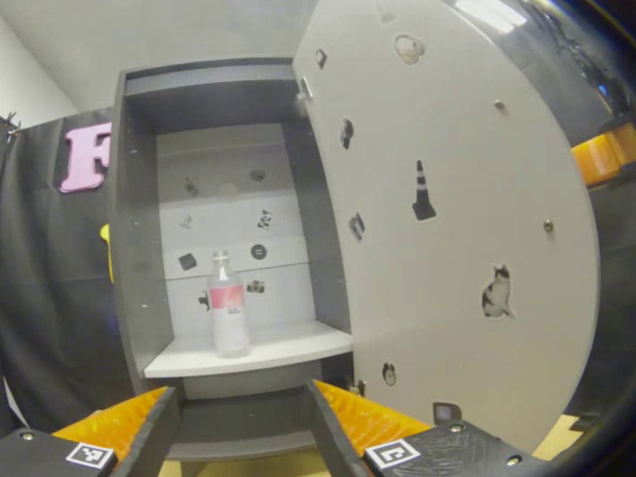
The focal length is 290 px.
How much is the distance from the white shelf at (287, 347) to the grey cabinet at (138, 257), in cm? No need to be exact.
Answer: 35
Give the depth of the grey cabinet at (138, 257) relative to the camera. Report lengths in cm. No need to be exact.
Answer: 47
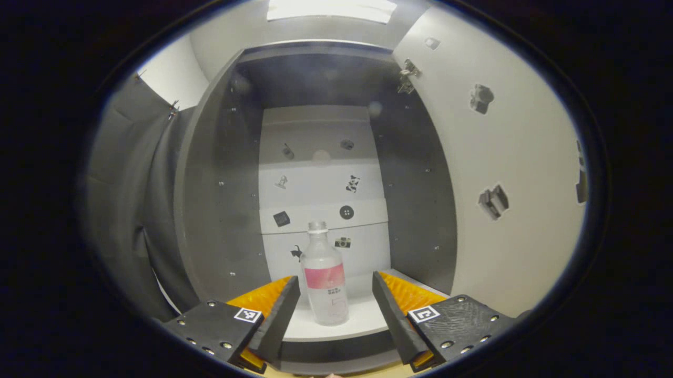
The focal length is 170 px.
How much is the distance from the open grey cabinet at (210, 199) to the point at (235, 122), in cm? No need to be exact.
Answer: 20
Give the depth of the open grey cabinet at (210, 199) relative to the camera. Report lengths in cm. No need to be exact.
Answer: 20
